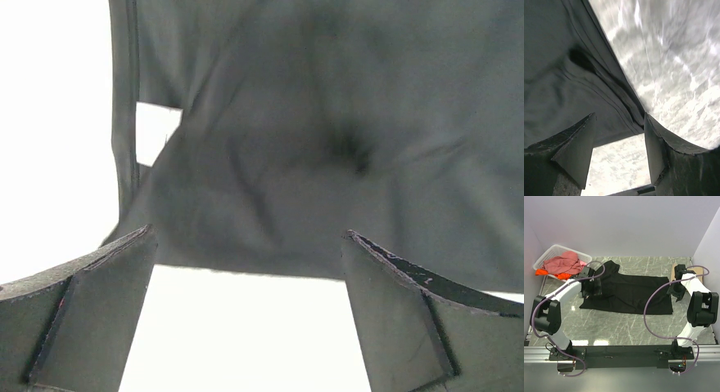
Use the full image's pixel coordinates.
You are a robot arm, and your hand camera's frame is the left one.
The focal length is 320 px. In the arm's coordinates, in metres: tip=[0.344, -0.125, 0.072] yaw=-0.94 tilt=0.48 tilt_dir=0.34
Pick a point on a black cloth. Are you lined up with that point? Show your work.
Black cloth: pixel (327, 147)
Going straight down, the gripper lands at: (237, 184)
Offset right in the picture ≈ 0.058 m
Offset up in the picture ≈ 0.023 m
Picture right, in the arm's axes = (cos(yaw), sin(yaw)) = (cos(-0.94), sin(-0.94)) = (0.590, -0.808)
Picture up, in the arm's axes = (-sin(yaw), cos(yaw)) = (0.808, 0.590)
Move = offset right × picture right + offset up × picture up = 0.058 × (0.590, -0.808) + 0.023 × (0.808, 0.590) = (0.053, -0.033) m
Target = tip + move = (0.344, -0.125) + (0.053, -0.033) = (0.397, -0.158) m
Length of the move = √(0.053² + (-0.033)²) = 0.062 m
Lined up (within 0.02 m)? 0.062 ≥ 0.02, so no
